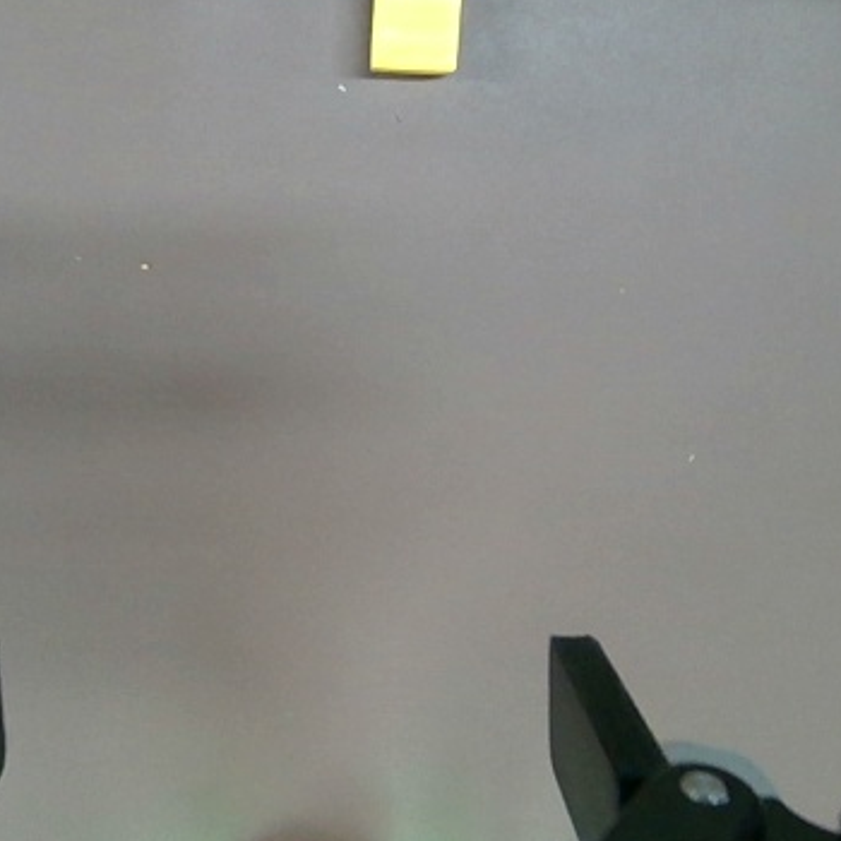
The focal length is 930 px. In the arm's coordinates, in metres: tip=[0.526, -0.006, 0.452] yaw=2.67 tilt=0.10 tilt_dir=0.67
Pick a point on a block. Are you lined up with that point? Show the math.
Block: at (416, 27)
Spot straight below the gripper: (343, 265)
Gap right in the image ≈ 0.044 m
Gap up in the image ≈ 0.144 m
Image right, in the arm's axes = (cos(yaw), sin(yaw)) = (cos(2.67), sin(2.67)) = (-0.891, 0.454)
Image up, in the arm's axes = (-sin(yaw), cos(yaw)) = (-0.454, -0.891)
Move = gap right × image right + gap up × image up = 0.044 × (-0.891, 0.454) + 0.144 × (-0.454, -0.891) = (-0.105, -0.108) m
Target = tip + move = (0.526, -0.006) + (-0.105, -0.108) = (0.421, -0.114) m
Length of the move = √((-0.105)² + (-0.108)²) = 0.151 m
Lined up (within 0.02 m)? 0.151 ≥ 0.02, so no
